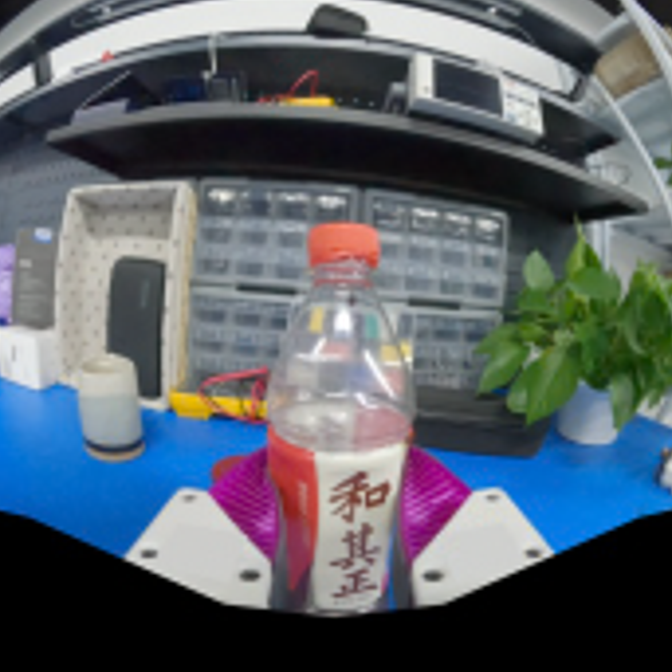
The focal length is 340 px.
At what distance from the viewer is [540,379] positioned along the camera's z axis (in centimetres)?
36.5

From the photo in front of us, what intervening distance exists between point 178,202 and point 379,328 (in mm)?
452

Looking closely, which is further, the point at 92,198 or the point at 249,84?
the point at 249,84

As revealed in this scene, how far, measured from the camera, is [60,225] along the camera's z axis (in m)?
0.66

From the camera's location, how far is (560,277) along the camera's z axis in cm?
73.5

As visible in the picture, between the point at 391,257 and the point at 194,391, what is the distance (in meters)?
0.39

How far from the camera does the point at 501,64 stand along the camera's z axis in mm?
654

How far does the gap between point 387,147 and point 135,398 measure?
500mm

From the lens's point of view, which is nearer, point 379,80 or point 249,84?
point 379,80

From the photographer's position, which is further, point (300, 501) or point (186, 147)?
point (186, 147)

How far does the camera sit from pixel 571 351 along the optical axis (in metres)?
0.34

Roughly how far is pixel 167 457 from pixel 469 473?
36.7cm

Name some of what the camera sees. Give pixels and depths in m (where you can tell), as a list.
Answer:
- cup (112,410): 0.299 m
- drawer cabinet (426,261): 0.566 m
- plant (611,332): 0.363 m
- table (13,477)
- shelf (308,143): 0.491 m
- bottle (339,418): 0.099 m

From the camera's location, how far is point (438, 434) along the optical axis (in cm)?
44.4

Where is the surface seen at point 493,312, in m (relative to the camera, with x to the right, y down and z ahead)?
(0.287, -0.038, 0.580)

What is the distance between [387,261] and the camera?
1.849 ft

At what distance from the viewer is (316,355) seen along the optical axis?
105 mm

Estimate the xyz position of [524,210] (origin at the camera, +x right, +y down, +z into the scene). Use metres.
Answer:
(0.462, -0.296, 0.704)
